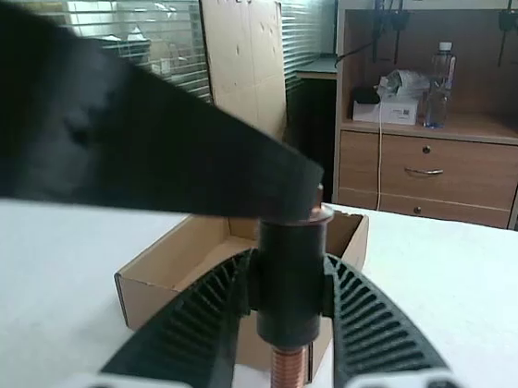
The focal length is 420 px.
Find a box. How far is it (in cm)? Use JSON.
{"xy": [399, 109], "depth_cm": 170.3}
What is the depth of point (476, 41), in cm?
162.1
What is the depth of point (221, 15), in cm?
152.1
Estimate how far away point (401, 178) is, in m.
1.691
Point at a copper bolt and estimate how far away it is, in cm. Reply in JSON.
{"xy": [288, 372], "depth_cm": 13.8}
